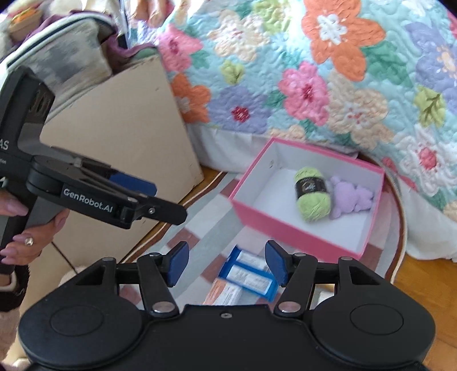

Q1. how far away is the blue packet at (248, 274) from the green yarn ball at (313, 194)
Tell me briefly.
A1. I'd say 215 mm.

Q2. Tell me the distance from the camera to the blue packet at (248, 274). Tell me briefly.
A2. About 408 mm from the camera.

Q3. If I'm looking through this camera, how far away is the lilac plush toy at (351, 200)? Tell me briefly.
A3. Roughly 424 mm from the viewpoint.

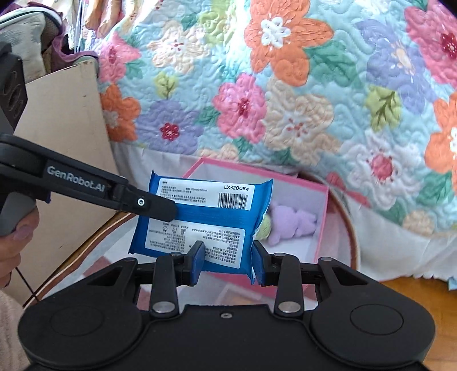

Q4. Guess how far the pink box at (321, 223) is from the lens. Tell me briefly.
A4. Approximately 340 mm.

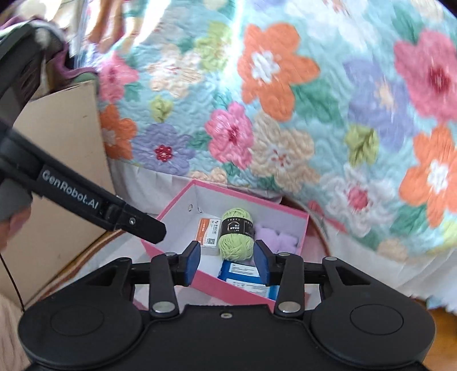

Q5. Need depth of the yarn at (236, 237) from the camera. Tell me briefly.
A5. 431 mm or so.

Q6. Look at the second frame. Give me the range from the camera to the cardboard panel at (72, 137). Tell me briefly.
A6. Roughly 336 mm.

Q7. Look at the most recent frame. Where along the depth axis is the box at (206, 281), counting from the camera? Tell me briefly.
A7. 351 mm or so.

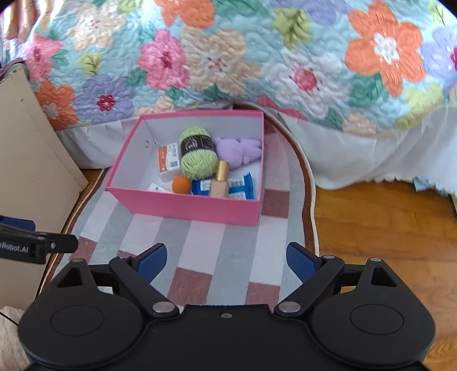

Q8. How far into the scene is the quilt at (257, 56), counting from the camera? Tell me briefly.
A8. Its depth is about 287 mm.

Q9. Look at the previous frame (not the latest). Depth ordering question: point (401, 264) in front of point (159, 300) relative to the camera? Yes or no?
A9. No

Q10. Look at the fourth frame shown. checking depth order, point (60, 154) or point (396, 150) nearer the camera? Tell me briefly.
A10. Point (396, 150) is nearer the lens.

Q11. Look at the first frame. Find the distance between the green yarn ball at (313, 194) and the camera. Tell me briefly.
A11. Maybe 428 mm.

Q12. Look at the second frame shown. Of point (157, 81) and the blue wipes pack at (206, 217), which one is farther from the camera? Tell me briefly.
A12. Point (157, 81) sits farther back.

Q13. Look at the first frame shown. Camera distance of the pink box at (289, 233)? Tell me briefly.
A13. Roughly 391 mm from the viewpoint.

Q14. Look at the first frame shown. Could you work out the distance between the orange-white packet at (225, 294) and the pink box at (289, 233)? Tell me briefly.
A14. Straight line: 168 mm.

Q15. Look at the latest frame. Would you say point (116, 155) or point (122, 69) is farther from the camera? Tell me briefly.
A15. Point (116, 155) is the more distant one.

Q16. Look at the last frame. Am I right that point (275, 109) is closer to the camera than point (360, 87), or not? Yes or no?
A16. No

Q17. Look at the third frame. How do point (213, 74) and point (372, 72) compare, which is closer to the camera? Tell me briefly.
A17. It's point (372, 72).

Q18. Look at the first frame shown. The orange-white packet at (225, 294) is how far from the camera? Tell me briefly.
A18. The depth is 376 mm.

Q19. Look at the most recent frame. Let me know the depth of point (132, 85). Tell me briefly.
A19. Approximately 425 mm.

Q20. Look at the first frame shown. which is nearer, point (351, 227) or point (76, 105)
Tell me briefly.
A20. Point (76, 105) is closest.

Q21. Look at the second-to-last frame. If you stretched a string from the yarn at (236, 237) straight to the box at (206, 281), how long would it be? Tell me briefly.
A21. Just about 117 mm.

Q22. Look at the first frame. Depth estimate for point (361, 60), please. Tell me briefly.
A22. 232 mm or so.

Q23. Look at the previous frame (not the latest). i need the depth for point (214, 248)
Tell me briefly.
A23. 466 mm from the camera.

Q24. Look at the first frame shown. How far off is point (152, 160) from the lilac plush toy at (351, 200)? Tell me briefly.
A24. They're about 476 mm apart.

